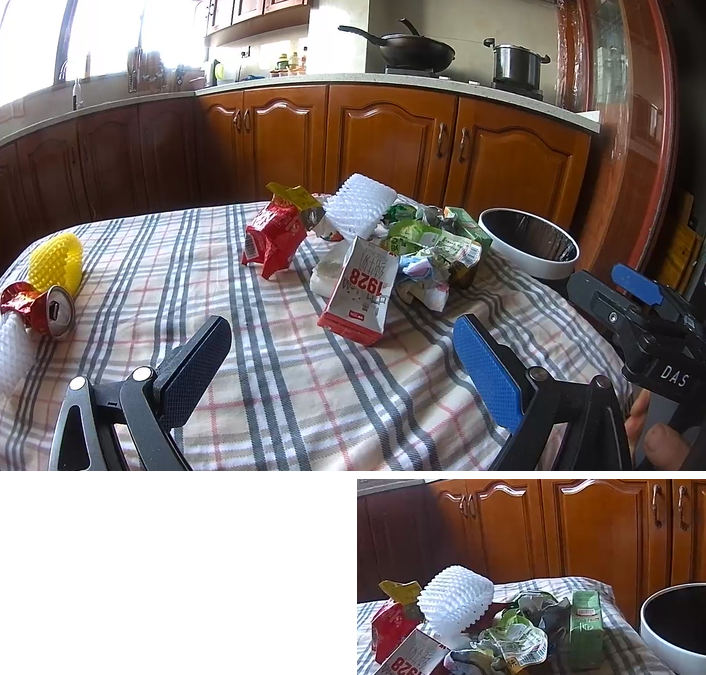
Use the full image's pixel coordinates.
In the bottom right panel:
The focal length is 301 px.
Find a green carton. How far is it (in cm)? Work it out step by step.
Position in the image: (586, 637)
Edges: (569, 630), (604, 631)
Span in the image = √((604 - 569)² + (631 - 630)²) = 35 px
Physical span ≈ 3.2 cm
Depth = focal length × physical span / span in the image = 301 × 3.2 / 35 = 27.5 cm
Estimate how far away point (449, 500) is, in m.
1.404
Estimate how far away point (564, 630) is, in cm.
31.6
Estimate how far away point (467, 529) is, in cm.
136.4
